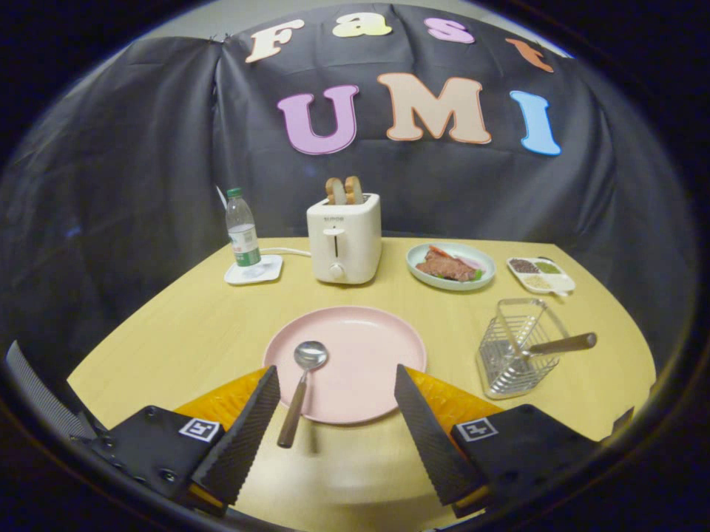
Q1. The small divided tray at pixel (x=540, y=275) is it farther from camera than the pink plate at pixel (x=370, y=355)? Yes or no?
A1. Yes.

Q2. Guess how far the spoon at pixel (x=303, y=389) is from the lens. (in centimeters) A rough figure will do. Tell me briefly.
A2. About 23cm from the camera.

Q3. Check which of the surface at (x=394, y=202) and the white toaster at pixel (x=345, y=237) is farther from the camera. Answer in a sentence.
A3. I think the surface at (x=394, y=202).

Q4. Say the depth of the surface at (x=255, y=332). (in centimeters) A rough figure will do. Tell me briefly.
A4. About 36cm from the camera.

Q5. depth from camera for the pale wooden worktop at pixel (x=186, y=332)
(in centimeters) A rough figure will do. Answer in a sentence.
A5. It's 34cm away.

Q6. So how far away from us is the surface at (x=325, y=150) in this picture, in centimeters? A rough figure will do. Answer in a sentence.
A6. That's 75cm.

